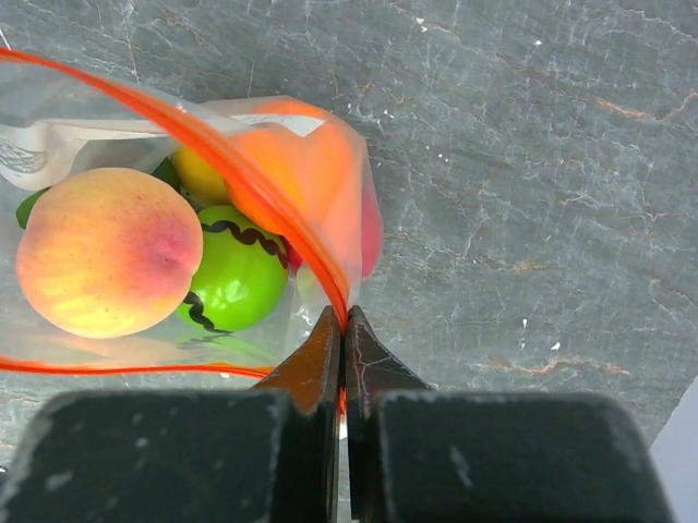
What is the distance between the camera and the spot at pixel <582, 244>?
0.416 meters

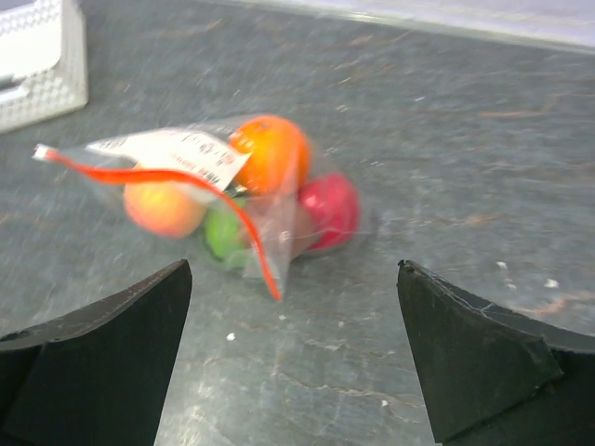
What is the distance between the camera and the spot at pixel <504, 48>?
0.537 meters

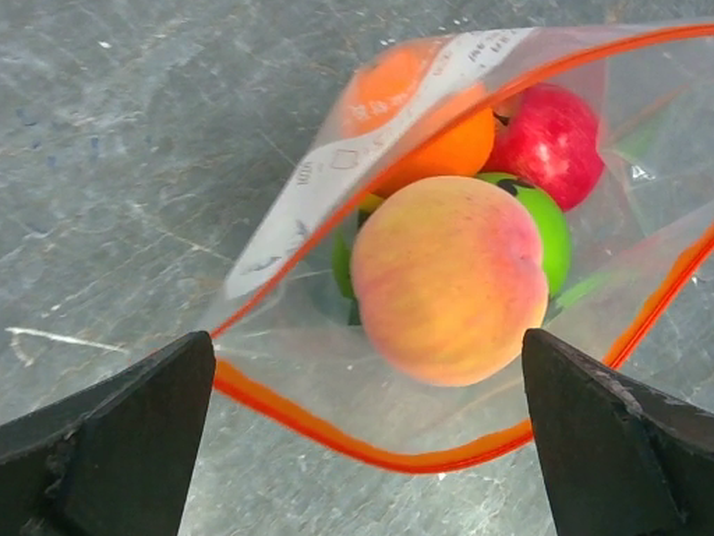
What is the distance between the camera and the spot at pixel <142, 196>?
0.346 meters

